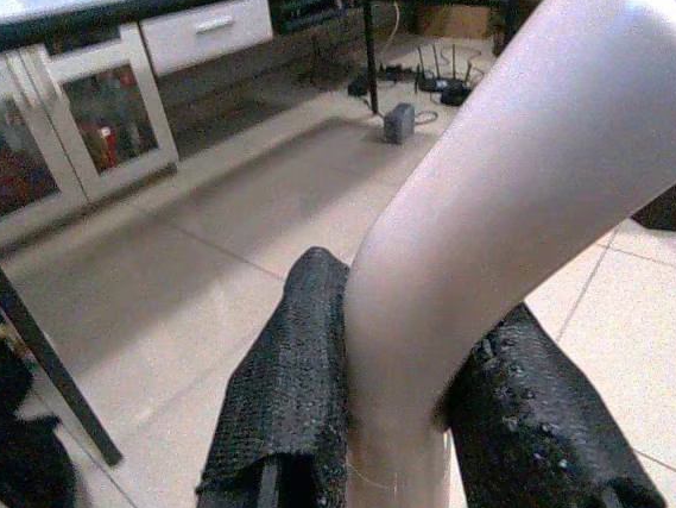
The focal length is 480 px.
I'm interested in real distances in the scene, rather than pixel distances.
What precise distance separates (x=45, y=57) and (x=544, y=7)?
1.499 m

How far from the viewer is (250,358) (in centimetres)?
6.6

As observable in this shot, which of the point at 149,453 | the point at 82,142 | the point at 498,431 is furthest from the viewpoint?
the point at 82,142

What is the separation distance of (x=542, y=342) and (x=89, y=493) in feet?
2.918

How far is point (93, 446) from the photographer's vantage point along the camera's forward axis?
828 mm

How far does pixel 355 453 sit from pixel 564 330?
907 millimetres

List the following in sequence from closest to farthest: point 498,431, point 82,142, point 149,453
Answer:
point 498,431
point 149,453
point 82,142

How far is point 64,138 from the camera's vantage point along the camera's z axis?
4.416 feet

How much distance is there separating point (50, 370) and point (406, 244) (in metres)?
0.782

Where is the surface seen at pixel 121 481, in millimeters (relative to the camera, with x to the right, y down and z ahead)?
(-340, 356, 777)

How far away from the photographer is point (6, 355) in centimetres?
92.5

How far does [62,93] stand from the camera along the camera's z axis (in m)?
1.301

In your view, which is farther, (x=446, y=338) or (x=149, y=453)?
(x=149, y=453)

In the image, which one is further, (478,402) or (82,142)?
(82,142)

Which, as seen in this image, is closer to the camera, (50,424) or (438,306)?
(438,306)

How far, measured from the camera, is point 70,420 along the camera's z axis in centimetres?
87.4

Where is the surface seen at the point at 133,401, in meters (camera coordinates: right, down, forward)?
(-0.366, 0.264, 0.881)

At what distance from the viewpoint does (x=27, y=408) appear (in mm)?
914

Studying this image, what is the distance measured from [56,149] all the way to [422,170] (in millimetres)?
1525

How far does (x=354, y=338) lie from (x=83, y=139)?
1.548 m

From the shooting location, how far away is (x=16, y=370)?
0.933 meters

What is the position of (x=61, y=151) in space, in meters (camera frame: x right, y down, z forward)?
(-0.772, -0.286, 1.352)

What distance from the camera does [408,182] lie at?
0.068 meters
